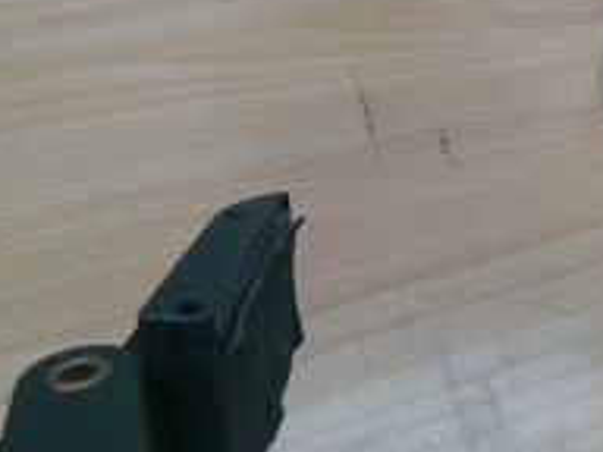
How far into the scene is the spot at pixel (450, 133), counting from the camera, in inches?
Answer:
8.2 in
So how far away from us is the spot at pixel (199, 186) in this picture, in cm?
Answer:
21.0 cm
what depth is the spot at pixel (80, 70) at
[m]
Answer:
0.240 m
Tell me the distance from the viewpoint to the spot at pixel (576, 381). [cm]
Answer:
16.5 cm
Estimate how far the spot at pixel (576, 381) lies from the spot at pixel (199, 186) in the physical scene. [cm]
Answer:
12.0 cm
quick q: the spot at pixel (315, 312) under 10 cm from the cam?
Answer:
no
